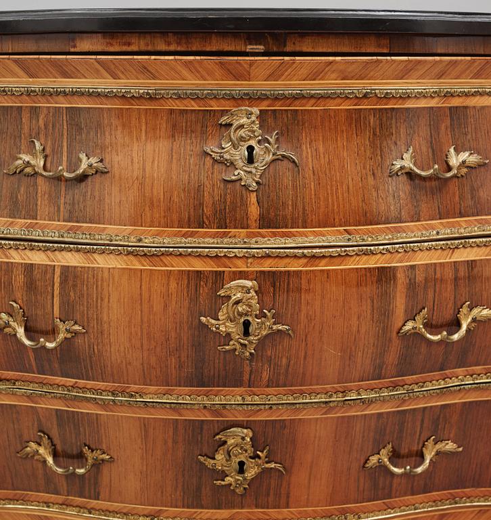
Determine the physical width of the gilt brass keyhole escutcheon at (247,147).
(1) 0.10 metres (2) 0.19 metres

1

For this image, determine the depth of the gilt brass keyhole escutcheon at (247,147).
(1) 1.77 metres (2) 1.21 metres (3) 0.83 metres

2

